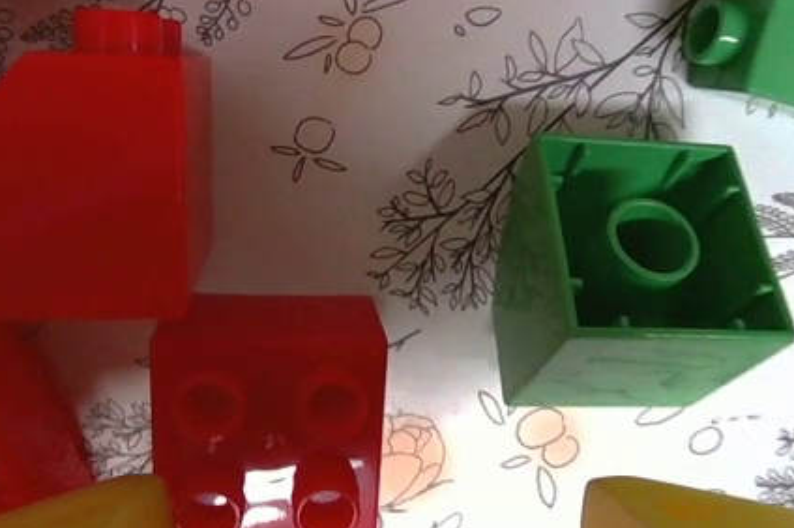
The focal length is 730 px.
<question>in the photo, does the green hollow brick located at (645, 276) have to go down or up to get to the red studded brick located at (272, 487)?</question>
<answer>Down</answer>
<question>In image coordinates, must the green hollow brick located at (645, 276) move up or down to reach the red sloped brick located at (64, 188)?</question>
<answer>Up</answer>
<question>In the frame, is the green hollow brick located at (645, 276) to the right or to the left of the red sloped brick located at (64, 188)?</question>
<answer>Right</answer>
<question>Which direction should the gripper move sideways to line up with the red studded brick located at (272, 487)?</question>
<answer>Left</answer>
